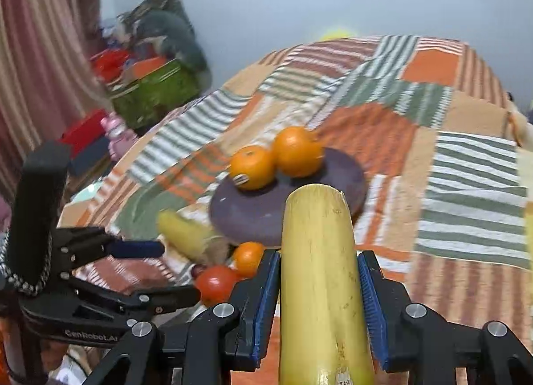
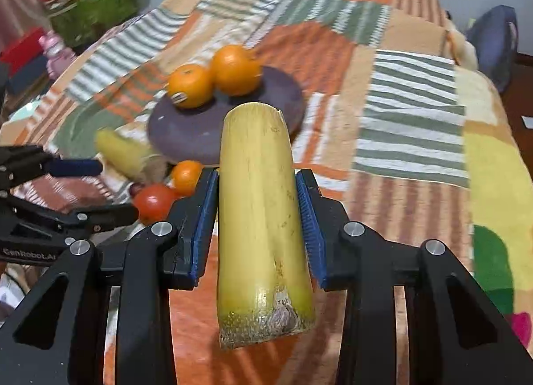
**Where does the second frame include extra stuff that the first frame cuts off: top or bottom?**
bottom

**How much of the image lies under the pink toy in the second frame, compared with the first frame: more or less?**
more

